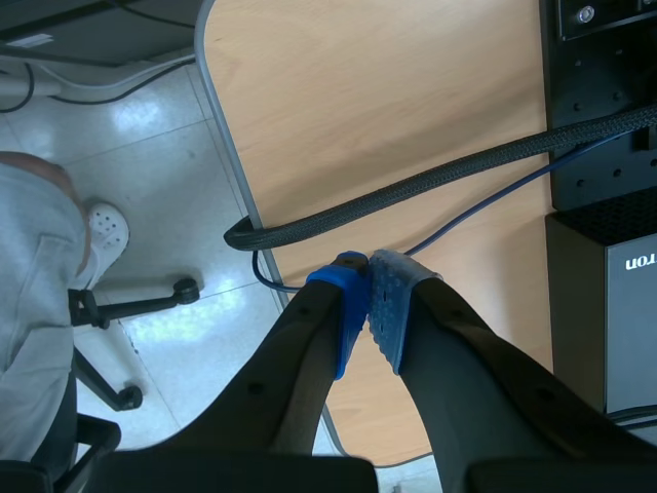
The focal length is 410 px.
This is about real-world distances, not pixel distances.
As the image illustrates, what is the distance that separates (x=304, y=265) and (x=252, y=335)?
89.8 centimetres

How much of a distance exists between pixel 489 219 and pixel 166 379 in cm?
117.3

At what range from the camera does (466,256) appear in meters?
0.351

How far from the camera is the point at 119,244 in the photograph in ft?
3.353

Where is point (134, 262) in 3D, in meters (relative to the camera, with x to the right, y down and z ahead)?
(-0.529, 0.023, 1.079)

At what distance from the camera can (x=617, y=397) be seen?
1.051 ft

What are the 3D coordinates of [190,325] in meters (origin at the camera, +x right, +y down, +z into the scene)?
(-0.408, 0.205, 1.162)

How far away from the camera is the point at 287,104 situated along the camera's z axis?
29.5 cm

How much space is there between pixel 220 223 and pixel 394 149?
813 millimetres

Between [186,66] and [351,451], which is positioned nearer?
[351,451]

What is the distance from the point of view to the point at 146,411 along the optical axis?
127.4 cm

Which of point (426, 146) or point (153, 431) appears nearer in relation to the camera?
point (426, 146)

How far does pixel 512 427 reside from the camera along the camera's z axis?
6.4 centimetres

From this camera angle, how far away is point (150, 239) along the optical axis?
1057 millimetres

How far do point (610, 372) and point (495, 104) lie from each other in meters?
0.225

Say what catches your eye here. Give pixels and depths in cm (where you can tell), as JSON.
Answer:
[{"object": "wooden desk", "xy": [411, 92], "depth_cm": 29.6}, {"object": "black braided cable", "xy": [431, 185]}]

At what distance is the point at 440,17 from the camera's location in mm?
279

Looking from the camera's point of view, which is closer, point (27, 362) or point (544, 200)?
point (544, 200)
